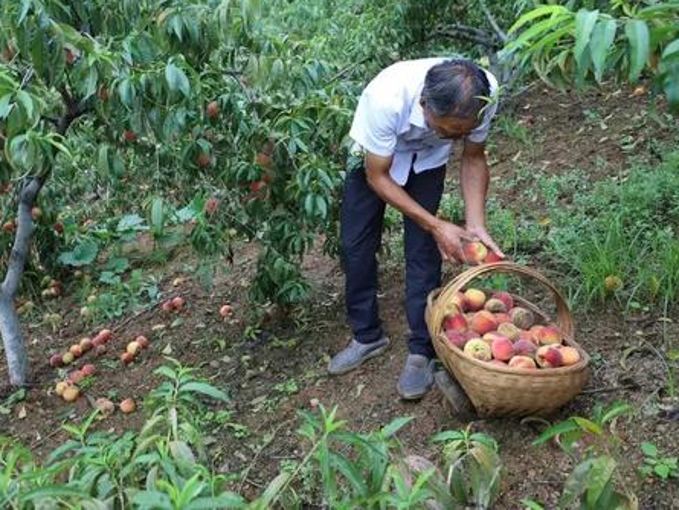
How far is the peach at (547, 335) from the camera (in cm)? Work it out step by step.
Edge pixels: (531, 336), (558, 333)
Real size ~ 8.8 cm
Apparent size = sqrt((558 - 531)**2 + (336 - 333)**2) = 27 px
Focal length ~ 800 px
Depth = focal length * real size / apparent size = 800 * 8.8 / 27 = 260.7 cm
